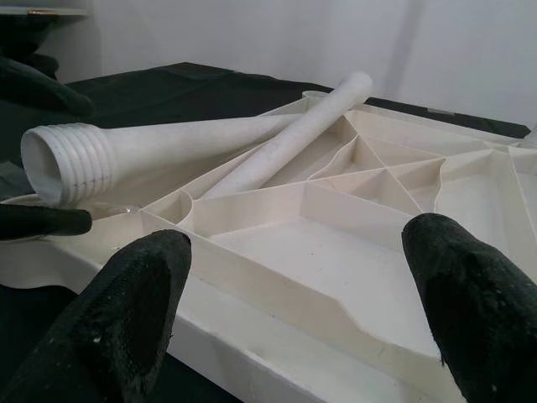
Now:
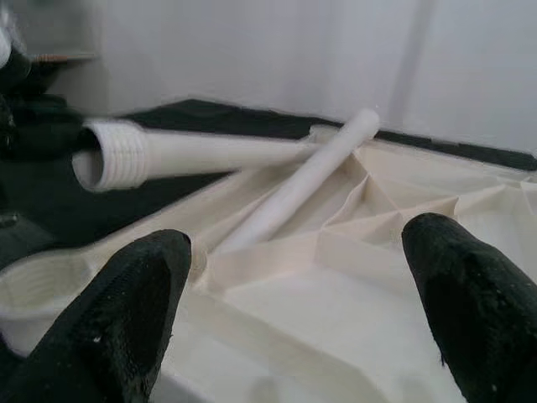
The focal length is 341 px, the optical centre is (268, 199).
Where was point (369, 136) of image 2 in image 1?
[361, 100]
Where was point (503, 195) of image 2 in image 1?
[490, 158]
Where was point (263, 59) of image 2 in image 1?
[260, 21]
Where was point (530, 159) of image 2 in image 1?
[522, 130]
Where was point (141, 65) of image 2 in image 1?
[133, 24]
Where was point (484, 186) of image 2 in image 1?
[472, 150]
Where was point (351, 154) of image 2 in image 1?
[341, 116]
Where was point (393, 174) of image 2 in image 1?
[384, 136]
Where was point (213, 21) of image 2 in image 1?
out of view
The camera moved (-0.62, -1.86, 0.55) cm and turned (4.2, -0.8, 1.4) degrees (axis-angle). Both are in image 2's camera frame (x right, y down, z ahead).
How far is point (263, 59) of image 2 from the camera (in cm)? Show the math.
Same point in image 1: (260, 21)
Lens distortion: small
Without the rotation = (260, 21) rotated by (-4.2, 0.8, -1.4) degrees = (261, 52)
Shift in y = 52 − 59 = -7 px, too small to triangulate
Estimated depth ≈ 79.0 cm
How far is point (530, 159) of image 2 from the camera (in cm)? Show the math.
Same point in image 1: (522, 130)
Lens distortion: small
Without the rotation = (522, 130) rotated by (-4.2, 0.8, -1.4) degrees = (525, 149)
Shift in y = 149 − 159 = -10 px
Pixels from centre = 149 − 199 = -50 px
Depth = (focal length × move down − pixels from centre × move ahead) / shift = (341 × (-1.86) − (-50) × 0.55) / (-10) = (-634.26 − (-27.5)) / (-10) = -606.76 / (-10) = 60.7 cm
